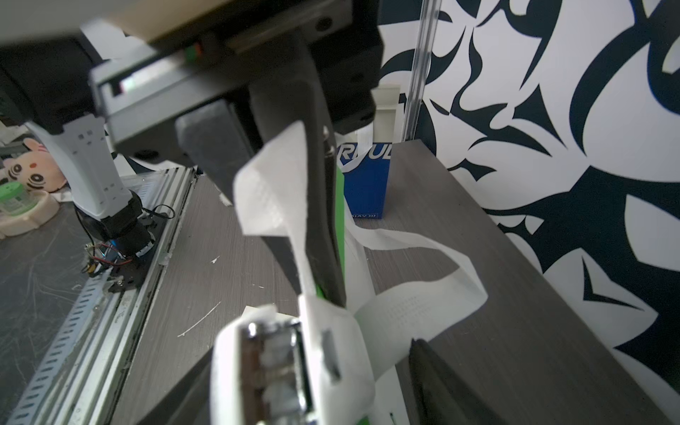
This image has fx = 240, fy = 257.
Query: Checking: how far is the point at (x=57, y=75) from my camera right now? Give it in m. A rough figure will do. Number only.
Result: 0.25
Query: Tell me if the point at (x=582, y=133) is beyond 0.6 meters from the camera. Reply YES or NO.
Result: NO
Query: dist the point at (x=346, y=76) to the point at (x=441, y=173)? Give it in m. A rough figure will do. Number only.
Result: 0.61
